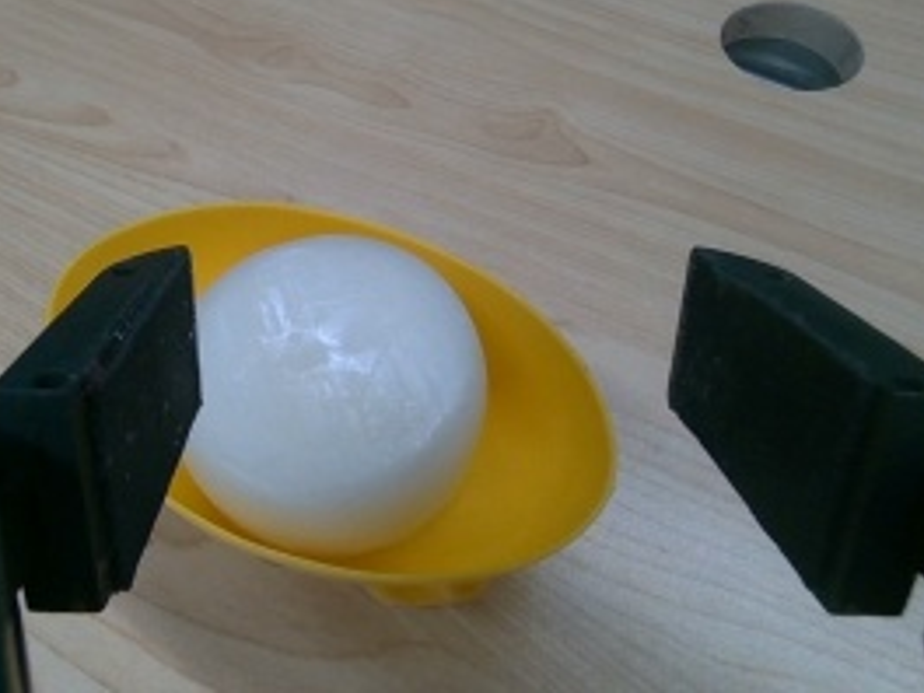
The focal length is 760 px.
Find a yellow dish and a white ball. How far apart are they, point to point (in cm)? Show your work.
Yellow dish: at (537, 484), depth ≈ 15.5 cm
White ball: at (341, 351), depth ≈ 14.9 cm
Offset in the image plane ≈ 4.8 cm
Depth offset = 15.5 - 14.9 = 0.6 cm
Distance = √(offset in the image plane² + depth offset²) = √(4.8² + 0.6²) = 4.8 cm
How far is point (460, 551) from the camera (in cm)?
15.2
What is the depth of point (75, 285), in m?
0.18
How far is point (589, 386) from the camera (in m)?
0.15
